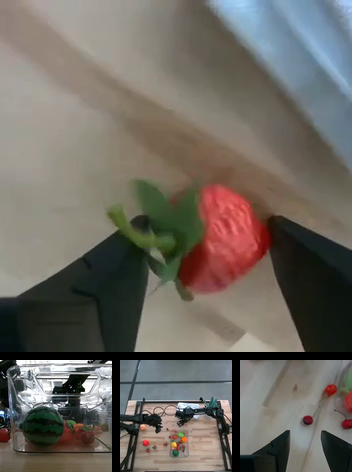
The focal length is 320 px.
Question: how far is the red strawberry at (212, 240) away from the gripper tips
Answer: Approximately 13mm.

